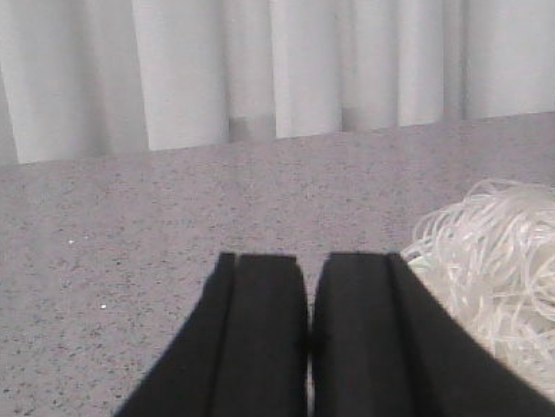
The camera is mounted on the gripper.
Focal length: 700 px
> Which is nearer in depth, the spot at pixel (x=471, y=56) or the spot at pixel (x=239, y=334)? Answer in a sentence.
Of the spot at pixel (x=471, y=56) and the spot at pixel (x=239, y=334), the one in front from the camera's view is the spot at pixel (x=239, y=334).
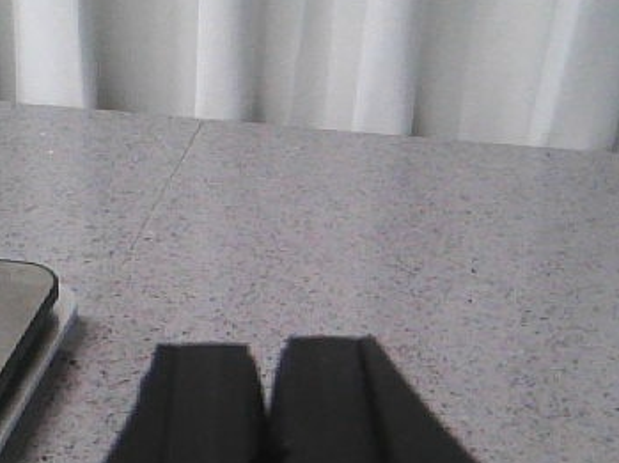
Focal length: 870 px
> Which is nearer in depth, the spot at pixel (x=210, y=266) or the spot at pixel (x=380, y=204)? Answer in a sentence.
Of the spot at pixel (x=210, y=266) and the spot at pixel (x=380, y=204), the one in front from the camera's view is the spot at pixel (x=210, y=266).
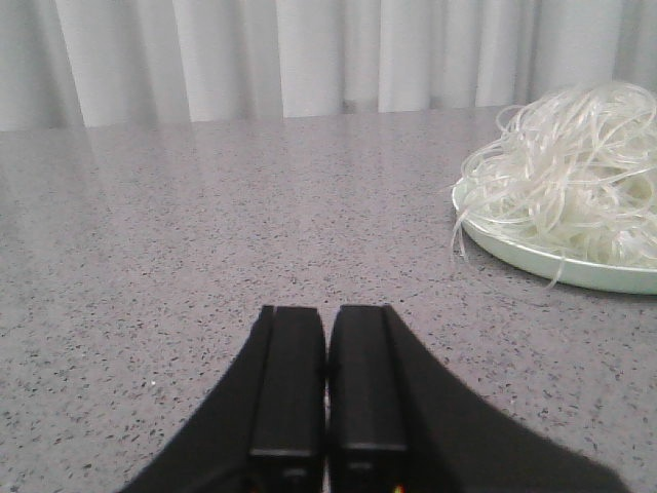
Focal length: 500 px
> Which is nearer in depth, the spot at pixel (x=121, y=252) or the spot at pixel (x=191, y=318)? Answer in a sentence.
Of the spot at pixel (x=121, y=252) and the spot at pixel (x=191, y=318), the one in front from the camera's view is the spot at pixel (x=191, y=318).
